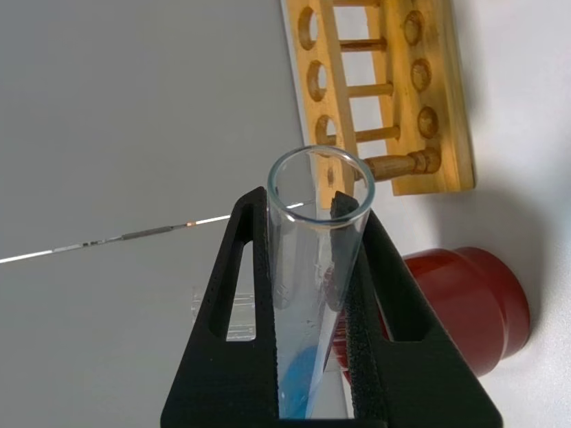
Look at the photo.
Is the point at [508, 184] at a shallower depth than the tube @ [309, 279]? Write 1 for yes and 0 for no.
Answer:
0
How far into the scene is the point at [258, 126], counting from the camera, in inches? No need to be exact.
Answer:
It's roughly 18 in from the lens.
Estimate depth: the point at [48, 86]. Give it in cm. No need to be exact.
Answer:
The point at [48, 86] sits about 37 cm away.
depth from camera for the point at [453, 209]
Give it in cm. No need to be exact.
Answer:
Its depth is about 29 cm.
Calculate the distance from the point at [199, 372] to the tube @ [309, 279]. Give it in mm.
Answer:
I'd say 39 mm.
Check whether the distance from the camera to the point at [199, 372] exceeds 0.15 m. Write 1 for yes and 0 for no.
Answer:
0
